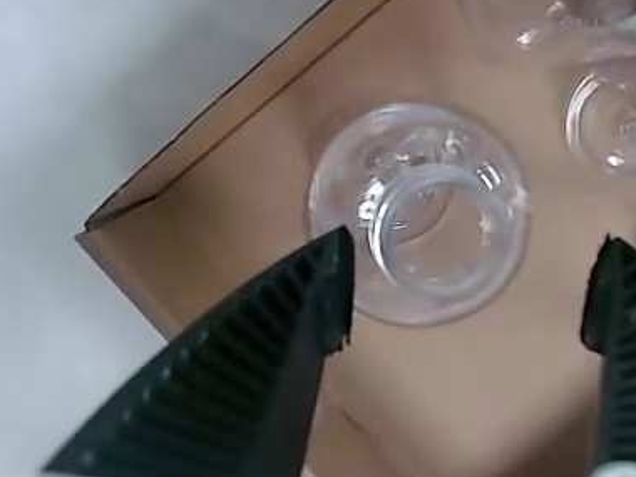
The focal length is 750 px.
Estimate the camera's range to the uncapped bottle at 422,216. [centimeters] Just the number.
22.3
How far apart, point to point, are point 387,46 and point 543,159? [centimeters] Just the number.
5.8
Distance, the uncapped bottle at 422,216 to point 30,52? [centimeters] Just the number.
12.0
